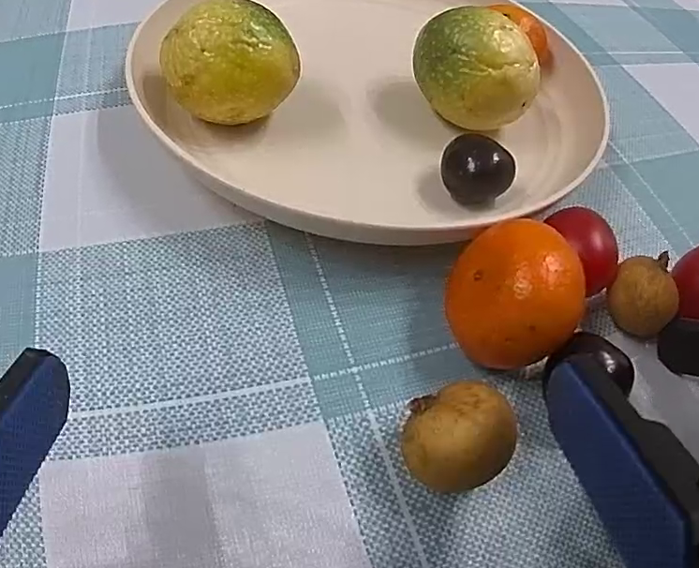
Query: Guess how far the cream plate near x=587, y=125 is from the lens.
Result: About 24.9 cm.
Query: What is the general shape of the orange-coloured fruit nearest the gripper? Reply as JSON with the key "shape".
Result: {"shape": "round"}
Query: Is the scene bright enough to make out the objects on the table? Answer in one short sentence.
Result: Yes, the scene is lit well enough to see the objects clearly.
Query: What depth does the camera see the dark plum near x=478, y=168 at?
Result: About 21.9 cm.
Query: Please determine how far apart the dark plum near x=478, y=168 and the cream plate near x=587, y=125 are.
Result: About 7.5 cm.
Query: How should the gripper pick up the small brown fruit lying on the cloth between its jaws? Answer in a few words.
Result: Grip it gently around its sides.
